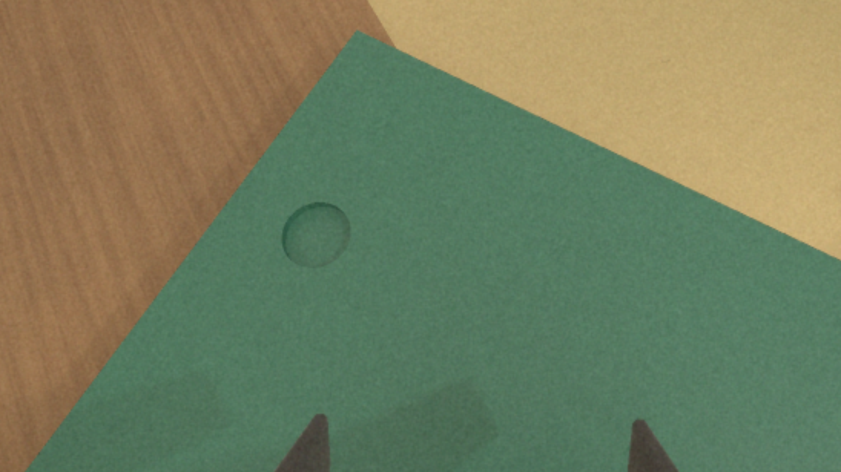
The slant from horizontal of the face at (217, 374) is 0 degrees.
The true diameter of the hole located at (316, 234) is 2.0 cm.
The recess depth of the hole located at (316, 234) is 0.3 cm.
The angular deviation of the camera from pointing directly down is 24 degrees.
